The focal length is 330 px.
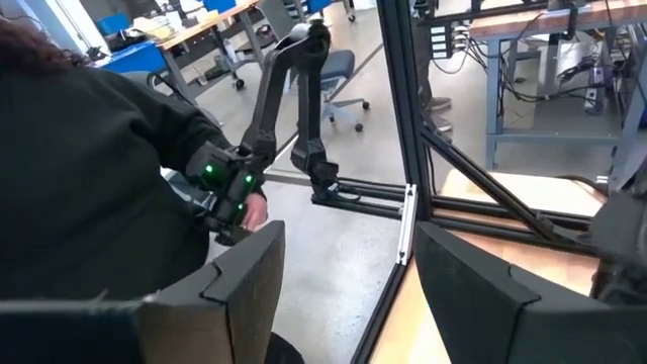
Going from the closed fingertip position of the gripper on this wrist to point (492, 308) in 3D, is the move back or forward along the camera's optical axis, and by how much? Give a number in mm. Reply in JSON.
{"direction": "back", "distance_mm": 44}

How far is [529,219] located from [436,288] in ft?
1.837

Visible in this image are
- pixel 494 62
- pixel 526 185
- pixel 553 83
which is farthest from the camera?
pixel 553 83

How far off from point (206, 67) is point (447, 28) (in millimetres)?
3260

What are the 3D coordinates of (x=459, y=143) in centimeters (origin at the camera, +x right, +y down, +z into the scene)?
(90.8, -24.0, 216.1)

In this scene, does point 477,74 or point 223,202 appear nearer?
point 223,202

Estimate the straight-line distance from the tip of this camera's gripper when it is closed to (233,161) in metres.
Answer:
0.433

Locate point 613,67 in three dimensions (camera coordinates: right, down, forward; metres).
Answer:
(1.664, -0.640, 1.860)

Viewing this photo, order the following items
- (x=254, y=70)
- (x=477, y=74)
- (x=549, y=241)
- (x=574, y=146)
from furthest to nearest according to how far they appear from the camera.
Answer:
(x=254, y=70) > (x=477, y=74) > (x=574, y=146) > (x=549, y=241)

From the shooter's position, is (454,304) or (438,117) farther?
(438,117)

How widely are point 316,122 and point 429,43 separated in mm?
1374

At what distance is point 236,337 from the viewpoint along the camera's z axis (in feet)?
0.209

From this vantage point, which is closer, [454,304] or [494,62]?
[454,304]

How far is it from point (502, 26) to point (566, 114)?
2.339 feet

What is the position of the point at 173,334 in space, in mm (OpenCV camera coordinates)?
(-19, 20, 41)

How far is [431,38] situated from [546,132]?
794 millimetres

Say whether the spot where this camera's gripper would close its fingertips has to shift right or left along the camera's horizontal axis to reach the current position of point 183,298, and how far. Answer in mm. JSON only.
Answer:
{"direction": "left", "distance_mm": 36}

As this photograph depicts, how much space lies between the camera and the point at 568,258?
537 mm

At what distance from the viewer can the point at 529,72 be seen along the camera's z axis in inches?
89.88

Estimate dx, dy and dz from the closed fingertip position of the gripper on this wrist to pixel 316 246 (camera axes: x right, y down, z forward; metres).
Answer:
(-0.039, 0.359, 1.752)

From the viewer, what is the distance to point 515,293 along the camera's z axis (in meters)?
0.061

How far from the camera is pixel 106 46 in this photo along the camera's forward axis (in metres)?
3.194

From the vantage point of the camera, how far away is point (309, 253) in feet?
5.996

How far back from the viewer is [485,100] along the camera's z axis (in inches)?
96.86

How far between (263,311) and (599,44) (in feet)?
9.162

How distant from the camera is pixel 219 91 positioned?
4415 mm

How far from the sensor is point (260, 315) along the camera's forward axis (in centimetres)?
7.9
